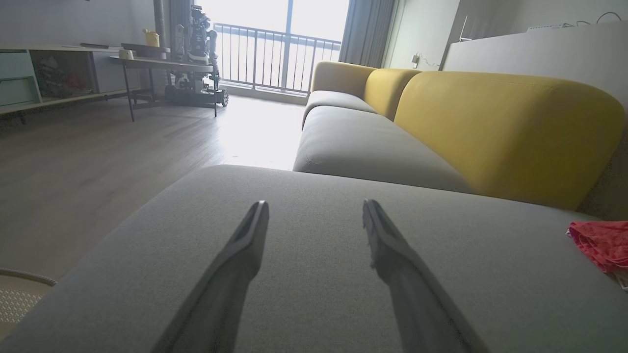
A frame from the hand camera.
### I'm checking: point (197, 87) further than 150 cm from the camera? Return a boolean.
true

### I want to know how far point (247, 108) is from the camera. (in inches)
~109.5 in

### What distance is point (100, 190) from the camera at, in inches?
~39.8 in

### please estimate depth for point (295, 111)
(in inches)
~114.1 in

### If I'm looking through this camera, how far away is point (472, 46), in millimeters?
~1400 mm

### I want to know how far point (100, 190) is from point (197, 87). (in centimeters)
~188.7 cm

